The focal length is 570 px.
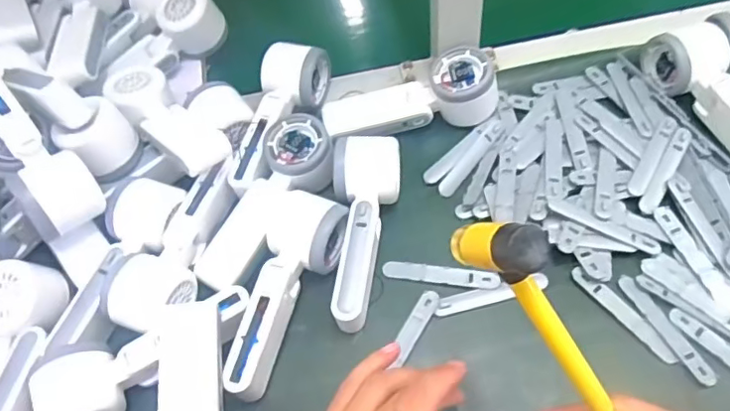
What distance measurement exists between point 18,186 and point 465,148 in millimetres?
369

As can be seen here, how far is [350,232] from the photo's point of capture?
0.452m

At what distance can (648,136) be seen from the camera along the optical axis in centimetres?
50.9

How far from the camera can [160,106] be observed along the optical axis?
1.694 feet

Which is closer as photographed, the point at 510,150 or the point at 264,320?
the point at 264,320

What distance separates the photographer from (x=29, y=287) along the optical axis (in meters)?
0.439

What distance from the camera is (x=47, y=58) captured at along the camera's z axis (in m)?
0.547

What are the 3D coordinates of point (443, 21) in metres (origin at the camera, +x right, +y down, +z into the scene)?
(0.071, -0.166, 0.515)

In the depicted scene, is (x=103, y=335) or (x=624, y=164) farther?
(x=624, y=164)

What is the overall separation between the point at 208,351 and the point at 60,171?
186 millimetres

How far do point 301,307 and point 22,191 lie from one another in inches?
8.84

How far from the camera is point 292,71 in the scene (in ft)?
1.792

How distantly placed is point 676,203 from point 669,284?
2.85 inches

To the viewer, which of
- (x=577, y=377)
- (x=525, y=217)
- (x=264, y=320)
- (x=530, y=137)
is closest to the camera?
(x=577, y=377)

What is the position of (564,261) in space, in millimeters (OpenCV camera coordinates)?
(160, 45, 458)

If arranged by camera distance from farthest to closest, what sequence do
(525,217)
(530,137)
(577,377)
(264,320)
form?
(530,137)
(525,217)
(264,320)
(577,377)

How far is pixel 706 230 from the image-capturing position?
462 mm

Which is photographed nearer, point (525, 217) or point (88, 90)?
point (525, 217)

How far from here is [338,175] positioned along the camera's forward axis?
1.569ft

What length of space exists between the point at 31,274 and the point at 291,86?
10.62 inches

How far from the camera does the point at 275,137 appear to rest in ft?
1.636

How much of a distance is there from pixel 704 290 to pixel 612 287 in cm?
6.8

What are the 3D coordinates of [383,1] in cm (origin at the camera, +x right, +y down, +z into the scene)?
(2.2, -24.8, 69.7)
